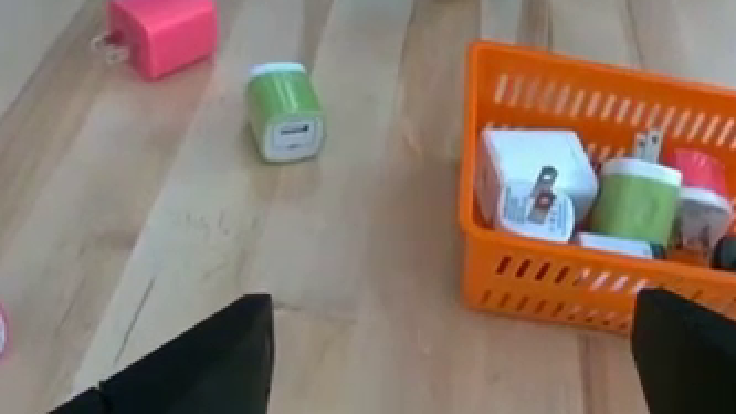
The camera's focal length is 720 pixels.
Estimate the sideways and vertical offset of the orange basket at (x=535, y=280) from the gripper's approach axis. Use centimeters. In the tool frame, pointing the fingers straight at the orange basket at (x=535, y=280) calls for a shift of 3.8 centimeters to the right and 6.1 centimeters down.
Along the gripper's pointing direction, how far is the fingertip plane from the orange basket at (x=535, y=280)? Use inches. 5.6 inches or so.
